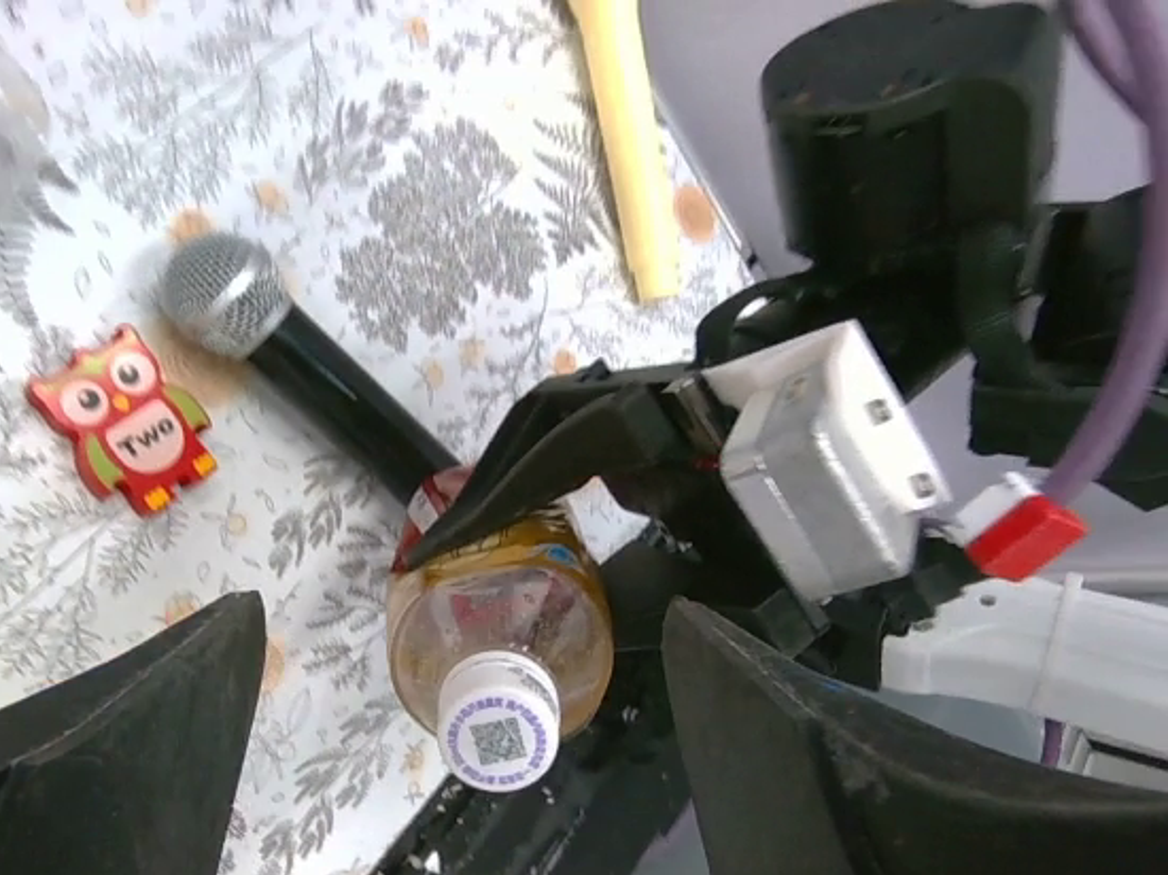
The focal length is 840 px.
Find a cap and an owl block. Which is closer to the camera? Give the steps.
Cap: at (500, 699), depth ≈ 19.7 cm
Owl block: at (132, 423), depth ≈ 33.8 cm
Depths: 19.7 < 33.8
Answer: cap
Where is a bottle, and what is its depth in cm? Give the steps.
Pixel: (500, 627)
Edges: (389, 629), (610, 629)
Apparent size = 610 − 389 = 221 px
Physical size ≈ 6.5 cm
Distance from the camera = focal length × physical size / apparent size = 840 × 6.5 / 221 = 24.7 cm
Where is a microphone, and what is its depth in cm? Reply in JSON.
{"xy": [221, 296], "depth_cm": 33.3}
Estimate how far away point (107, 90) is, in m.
0.362
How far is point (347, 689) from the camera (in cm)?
40.1
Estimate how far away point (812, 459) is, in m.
0.170
